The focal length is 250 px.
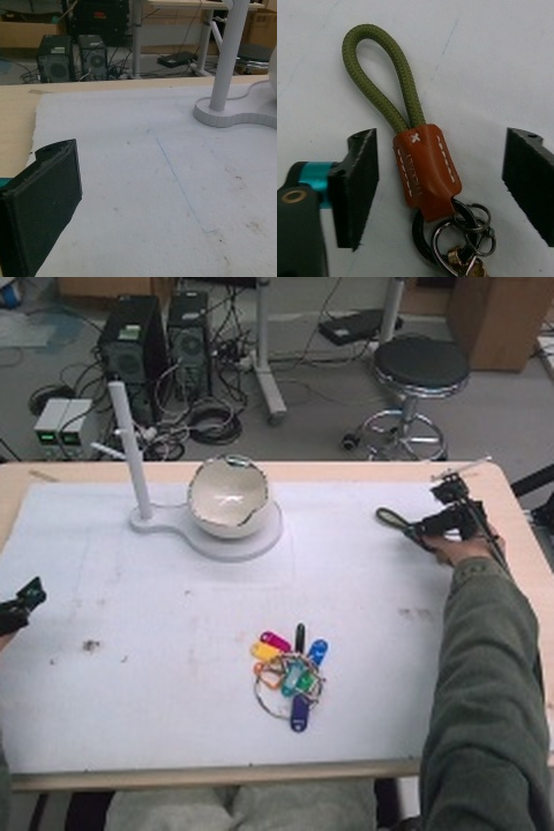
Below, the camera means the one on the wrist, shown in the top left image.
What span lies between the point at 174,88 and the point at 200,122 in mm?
105

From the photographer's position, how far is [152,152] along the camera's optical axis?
0.262 m

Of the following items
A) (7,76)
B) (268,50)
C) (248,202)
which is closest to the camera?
(248,202)

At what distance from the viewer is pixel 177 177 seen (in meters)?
0.234

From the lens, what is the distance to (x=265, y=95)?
356 millimetres

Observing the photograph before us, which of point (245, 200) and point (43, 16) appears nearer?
point (245, 200)

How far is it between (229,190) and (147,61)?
2.266m

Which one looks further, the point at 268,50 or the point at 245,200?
the point at 268,50

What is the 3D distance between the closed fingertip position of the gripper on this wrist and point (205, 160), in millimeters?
151

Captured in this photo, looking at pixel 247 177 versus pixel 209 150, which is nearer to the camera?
pixel 247 177

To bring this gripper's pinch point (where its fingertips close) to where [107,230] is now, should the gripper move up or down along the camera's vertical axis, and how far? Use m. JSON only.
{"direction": "down", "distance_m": 0.062}

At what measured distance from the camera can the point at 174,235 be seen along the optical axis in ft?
0.604

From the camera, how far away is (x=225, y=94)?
0.301 m

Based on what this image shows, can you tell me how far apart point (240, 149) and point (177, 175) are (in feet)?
0.290

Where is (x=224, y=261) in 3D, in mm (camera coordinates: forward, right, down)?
(167, 60, 85)

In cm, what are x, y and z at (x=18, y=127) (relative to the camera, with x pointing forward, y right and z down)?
(32.9, -14.9, -1.4)

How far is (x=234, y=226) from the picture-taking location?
0.622 ft

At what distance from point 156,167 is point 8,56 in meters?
2.506

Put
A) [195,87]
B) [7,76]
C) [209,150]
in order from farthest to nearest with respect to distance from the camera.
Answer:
[7,76] > [195,87] > [209,150]

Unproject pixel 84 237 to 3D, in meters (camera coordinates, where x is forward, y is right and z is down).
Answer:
(0.184, -0.038, 0.071)

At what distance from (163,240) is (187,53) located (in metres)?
2.435

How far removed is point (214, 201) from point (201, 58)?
201.6 centimetres

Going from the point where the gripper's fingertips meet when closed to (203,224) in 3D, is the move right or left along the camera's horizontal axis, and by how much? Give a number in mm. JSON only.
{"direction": "right", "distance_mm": 28}

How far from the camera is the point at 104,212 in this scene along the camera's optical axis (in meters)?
0.201

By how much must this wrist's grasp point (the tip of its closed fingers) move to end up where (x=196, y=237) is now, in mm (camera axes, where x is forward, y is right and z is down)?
(72, 20, 67)

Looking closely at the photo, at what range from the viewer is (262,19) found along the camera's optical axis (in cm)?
195.9

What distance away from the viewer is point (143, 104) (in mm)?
348
